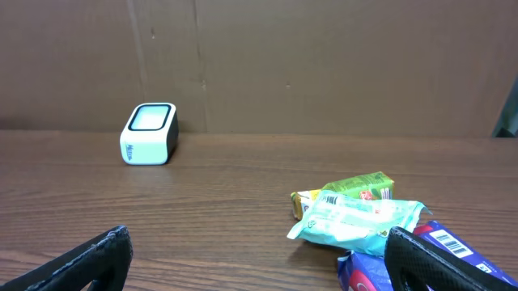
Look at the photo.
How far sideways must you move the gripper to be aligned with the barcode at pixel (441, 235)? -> 7.4 in to the right, roughly.
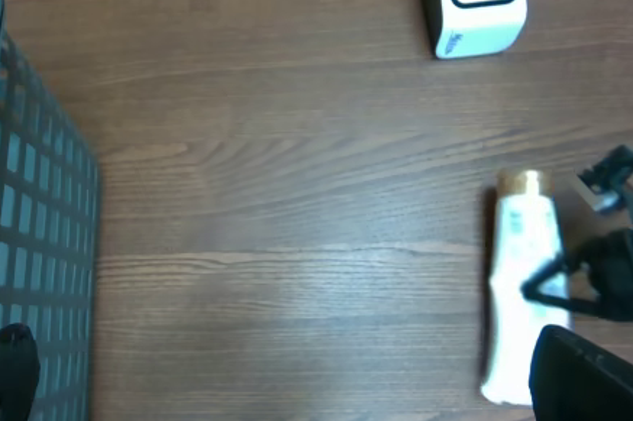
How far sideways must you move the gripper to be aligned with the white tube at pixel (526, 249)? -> 9.1 in to the right, roughly.
